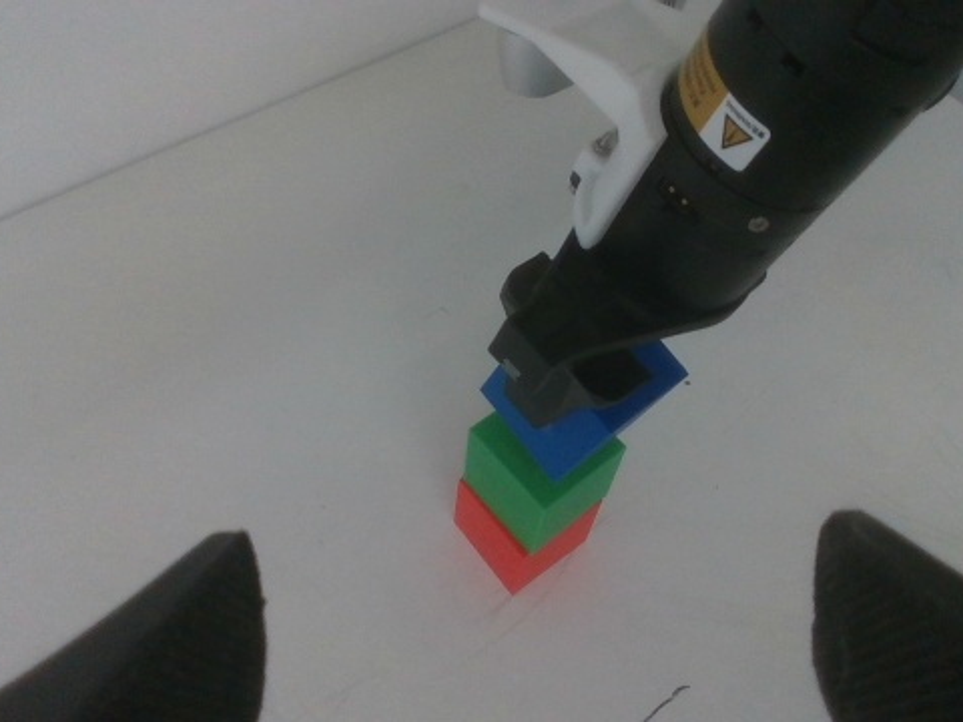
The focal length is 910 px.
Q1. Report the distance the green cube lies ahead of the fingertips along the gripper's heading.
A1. approximately 23.4 centimeters

